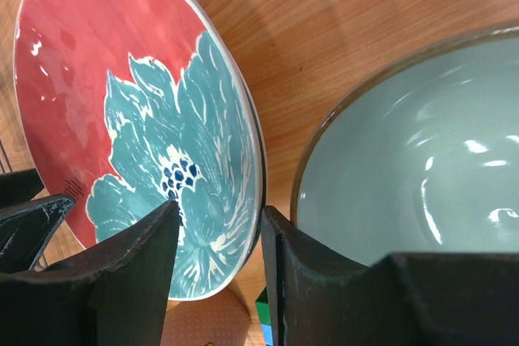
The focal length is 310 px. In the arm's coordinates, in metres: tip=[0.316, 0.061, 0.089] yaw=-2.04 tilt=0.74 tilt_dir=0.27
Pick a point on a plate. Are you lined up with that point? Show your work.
Plate: at (139, 122)
Going straight down, the gripper lands at: (232, 198)
Gap right in the image ~ -0.081 m
Gap up in the image ~ 0.029 m
Image right, in the arm's axes = (cos(yaw), sin(yaw)) = (cos(-2.04), sin(-2.04)) = (-0.452, -0.892)
Image up, in the arm's axes = (-sin(yaw), cos(yaw)) = (0.892, -0.452)
Move = gap right * image right + gap up * image up = -0.081 * (-0.452, -0.892) + 0.029 * (0.892, -0.452) = (0.062, 0.059) m
New position = tip + move = (0.316, 0.061) + (0.062, 0.059) = (0.378, 0.120) m
Length of the move = sqrt(0.062**2 + 0.059**2) = 0.086 m
Lined up (within 0.02 m)? 0.086 >= 0.02, so no
